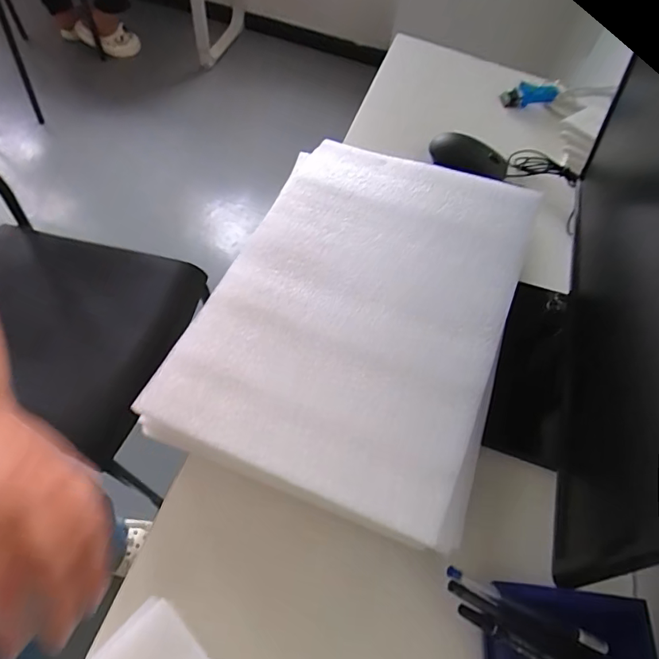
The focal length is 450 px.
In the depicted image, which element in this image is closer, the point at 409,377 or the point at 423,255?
the point at 409,377

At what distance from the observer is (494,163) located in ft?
1.963

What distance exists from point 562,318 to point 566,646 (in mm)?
271

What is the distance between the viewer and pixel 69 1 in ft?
5.921

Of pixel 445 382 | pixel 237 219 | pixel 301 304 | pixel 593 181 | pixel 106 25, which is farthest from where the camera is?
pixel 106 25

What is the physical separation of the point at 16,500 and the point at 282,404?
0.585 ft

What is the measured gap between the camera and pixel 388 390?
0.362 meters

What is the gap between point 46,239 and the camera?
90.0 cm

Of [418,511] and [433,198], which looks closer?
[418,511]

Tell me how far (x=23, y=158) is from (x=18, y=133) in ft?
0.319

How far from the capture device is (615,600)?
1.091 ft

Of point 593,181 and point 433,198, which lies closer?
point 433,198

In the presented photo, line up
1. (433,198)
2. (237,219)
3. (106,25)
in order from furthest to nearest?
(106,25) → (237,219) → (433,198)

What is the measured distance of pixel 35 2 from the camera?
1818mm

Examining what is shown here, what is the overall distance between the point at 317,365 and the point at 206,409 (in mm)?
95

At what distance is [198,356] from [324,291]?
12.6 centimetres

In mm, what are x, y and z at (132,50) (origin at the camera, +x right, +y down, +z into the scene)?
(-868, -1233, 2007)

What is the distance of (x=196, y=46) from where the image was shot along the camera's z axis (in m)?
2.028

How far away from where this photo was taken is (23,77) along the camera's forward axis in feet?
5.109

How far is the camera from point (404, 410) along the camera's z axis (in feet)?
1.160

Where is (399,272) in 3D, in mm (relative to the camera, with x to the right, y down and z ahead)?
(66, -54, 428)

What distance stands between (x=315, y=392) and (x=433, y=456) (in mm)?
102

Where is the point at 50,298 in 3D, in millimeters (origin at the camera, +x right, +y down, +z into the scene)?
(-514, -57, 838)
